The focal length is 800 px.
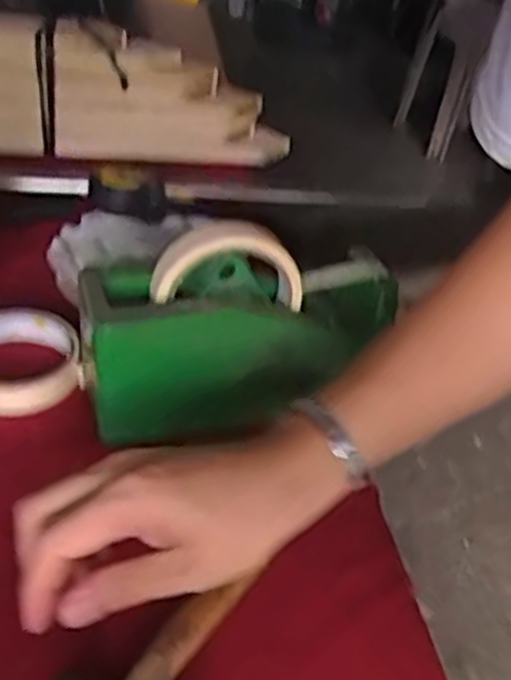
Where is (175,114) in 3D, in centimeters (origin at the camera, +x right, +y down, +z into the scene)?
(-8.2, -23.0, 84.7)

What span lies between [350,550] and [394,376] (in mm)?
117

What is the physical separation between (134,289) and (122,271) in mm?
14

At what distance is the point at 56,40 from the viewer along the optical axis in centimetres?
79.5

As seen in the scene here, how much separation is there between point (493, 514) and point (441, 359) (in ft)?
3.86

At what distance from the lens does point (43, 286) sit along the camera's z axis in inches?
25.26

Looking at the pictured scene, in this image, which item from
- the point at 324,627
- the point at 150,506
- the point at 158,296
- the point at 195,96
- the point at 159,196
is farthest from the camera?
the point at 195,96

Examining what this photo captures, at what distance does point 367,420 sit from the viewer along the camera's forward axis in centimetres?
38.5

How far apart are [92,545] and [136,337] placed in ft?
0.51

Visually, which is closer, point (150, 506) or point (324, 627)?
point (150, 506)

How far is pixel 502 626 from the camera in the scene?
4.337 ft

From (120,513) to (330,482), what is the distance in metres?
0.10

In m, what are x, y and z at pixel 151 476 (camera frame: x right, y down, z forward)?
(-0.046, 0.061, 0.351)

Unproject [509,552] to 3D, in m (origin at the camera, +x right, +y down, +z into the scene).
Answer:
(0.462, 0.387, 1.422)

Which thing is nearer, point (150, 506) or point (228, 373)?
point (150, 506)

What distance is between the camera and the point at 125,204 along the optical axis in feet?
2.39

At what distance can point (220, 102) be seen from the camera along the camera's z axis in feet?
2.86

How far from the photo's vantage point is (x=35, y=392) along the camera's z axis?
1.740 ft

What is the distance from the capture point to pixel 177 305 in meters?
0.49

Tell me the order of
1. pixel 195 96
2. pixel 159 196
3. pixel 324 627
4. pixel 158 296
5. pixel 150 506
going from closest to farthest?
pixel 150 506
pixel 324 627
pixel 158 296
pixel 159 196
pixel 195 96

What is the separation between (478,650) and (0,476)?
3.453ft

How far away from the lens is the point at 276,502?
362 mm
